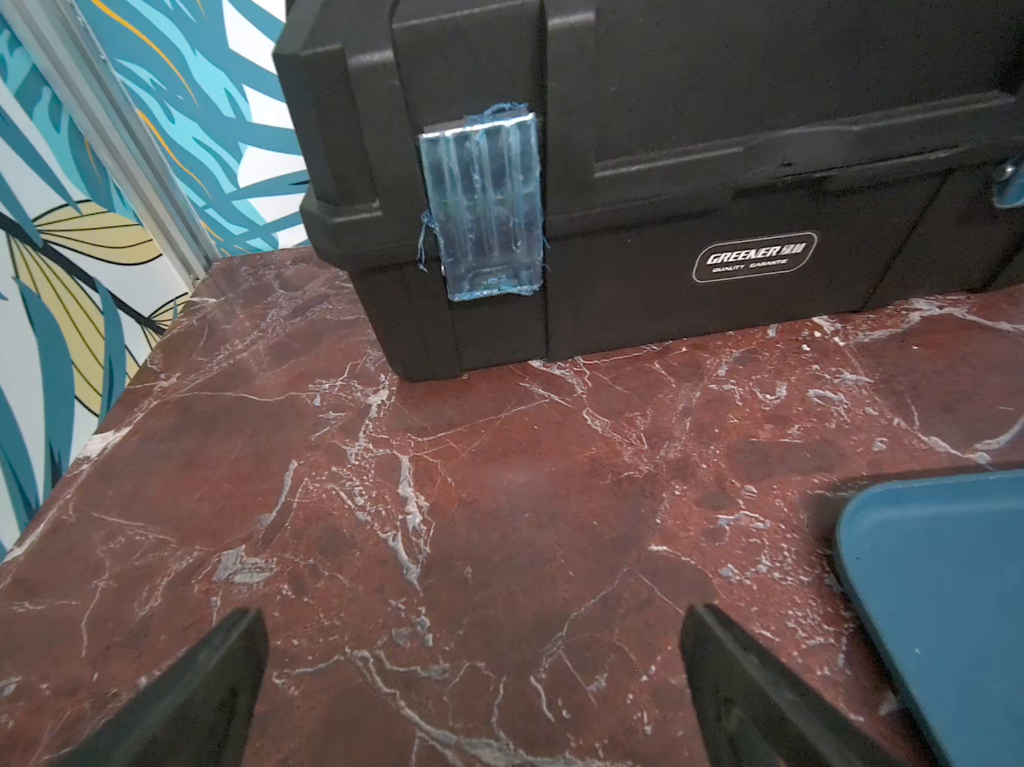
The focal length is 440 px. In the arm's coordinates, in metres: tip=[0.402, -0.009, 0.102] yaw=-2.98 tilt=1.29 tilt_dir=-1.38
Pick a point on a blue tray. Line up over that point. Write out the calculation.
Blue tray: at (969, 554)
Going straight down, the gripper lands at: (498, 718)
Error right in the picture ≈ 0.183 m
Error up in the picture ≈ 0.041 m
Picture right, in the arm's axes = (cos(yaw), sin(yaw)) = (cos(-2.98), sin(-2.98)) = (-0.987, -0.161)
Picture up, in the arm's axes = (-sin(yaw), cos(yaw)) = (0.161, -0.987)
Move = error right · picture right + error up · picture up = 0.183 · (-0.987, -0.161) + 0.041 · (0.161, -0.987) = (-0.174, -0.070) m
Goal = tip + move = (0.402, -0.009) + (-0.174, -0.070) = (0.228, -0.079) m
Distance to move = √((-0.174)² + (-0.070)²) = 0.188 m
Lined up to begin with (within 0.02 m)? 0.188 ≥ 0.02, so no
